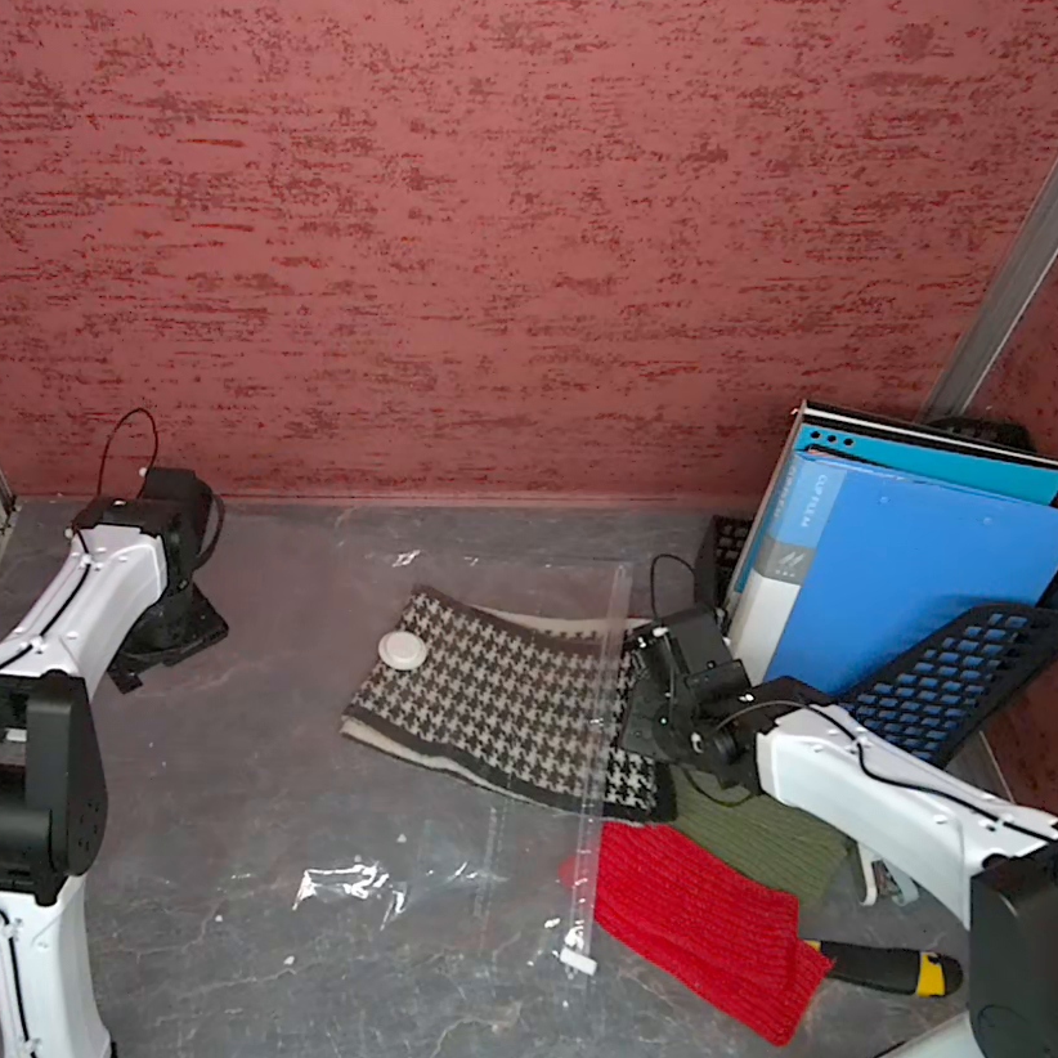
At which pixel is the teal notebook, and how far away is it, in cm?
(868, 435), 87.9 cm
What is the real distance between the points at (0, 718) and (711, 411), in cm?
89.4
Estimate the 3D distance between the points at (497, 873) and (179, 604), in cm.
39.6
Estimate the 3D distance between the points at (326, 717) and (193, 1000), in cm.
31.0
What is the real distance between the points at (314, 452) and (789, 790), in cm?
75.6
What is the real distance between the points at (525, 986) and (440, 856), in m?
0.139
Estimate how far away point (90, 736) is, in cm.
56.0
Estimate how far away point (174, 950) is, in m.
0.868
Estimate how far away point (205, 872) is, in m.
0.904
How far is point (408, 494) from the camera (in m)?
1.264
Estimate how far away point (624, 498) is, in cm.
125.7
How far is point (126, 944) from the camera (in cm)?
87.2
